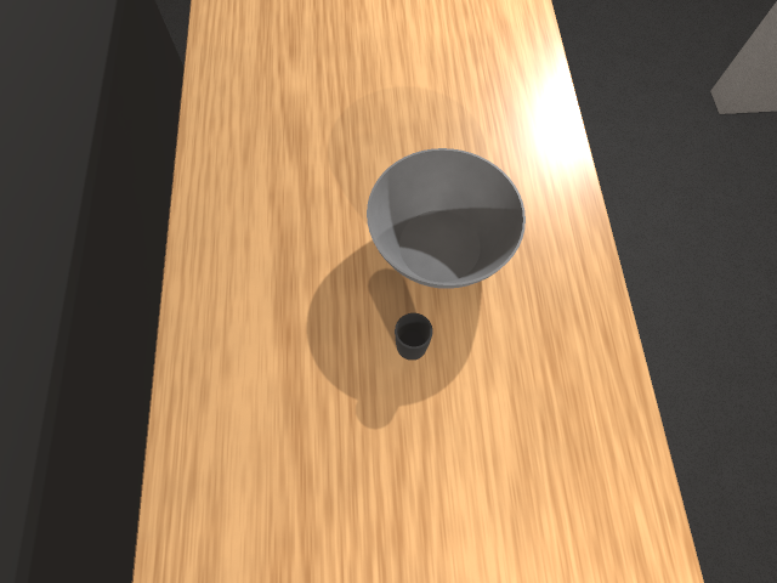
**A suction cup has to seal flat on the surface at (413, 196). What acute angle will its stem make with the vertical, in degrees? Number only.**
61

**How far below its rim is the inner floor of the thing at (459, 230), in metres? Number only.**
0.068

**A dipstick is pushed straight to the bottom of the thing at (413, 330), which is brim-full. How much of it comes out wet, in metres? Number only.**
0.041

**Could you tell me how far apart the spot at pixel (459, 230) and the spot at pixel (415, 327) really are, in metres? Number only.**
0.133

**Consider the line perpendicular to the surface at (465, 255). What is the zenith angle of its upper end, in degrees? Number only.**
0

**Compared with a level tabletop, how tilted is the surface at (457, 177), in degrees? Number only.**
65

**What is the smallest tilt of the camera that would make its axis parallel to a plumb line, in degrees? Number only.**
23

